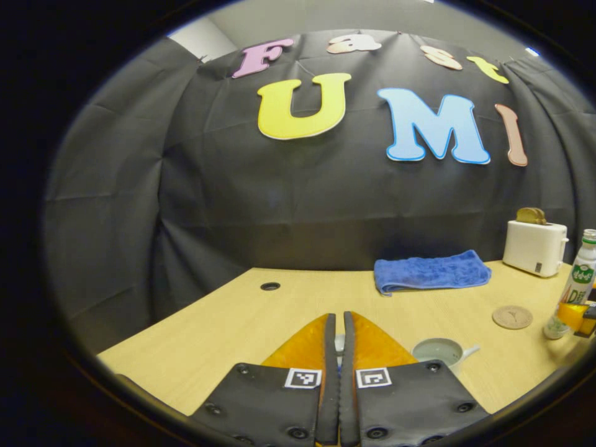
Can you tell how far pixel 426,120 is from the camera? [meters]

That's 0.460 m.

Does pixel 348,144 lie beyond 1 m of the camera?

no

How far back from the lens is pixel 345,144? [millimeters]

559 mm from the camera.

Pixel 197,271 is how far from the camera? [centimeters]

It's 72.4 cm away.

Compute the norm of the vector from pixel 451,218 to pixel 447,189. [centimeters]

Roughly 11.2 cm in a straight line.

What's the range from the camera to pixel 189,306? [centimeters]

Roughly 39.6 cm.

